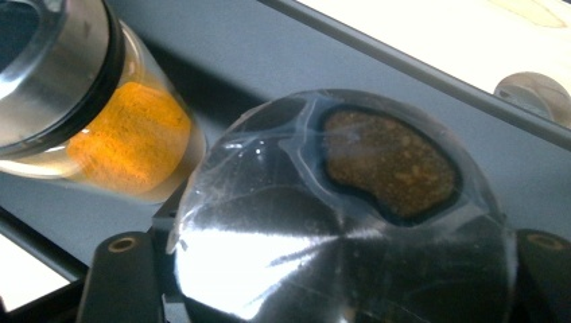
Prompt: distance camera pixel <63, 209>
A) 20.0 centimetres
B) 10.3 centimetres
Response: A

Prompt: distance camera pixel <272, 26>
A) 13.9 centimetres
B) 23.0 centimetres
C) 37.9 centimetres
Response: B

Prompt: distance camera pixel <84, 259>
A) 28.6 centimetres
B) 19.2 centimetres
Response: B

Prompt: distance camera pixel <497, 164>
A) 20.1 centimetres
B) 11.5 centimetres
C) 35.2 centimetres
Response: A

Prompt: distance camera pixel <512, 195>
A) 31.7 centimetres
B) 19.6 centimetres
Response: B

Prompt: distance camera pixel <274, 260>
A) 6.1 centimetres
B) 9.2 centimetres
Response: A

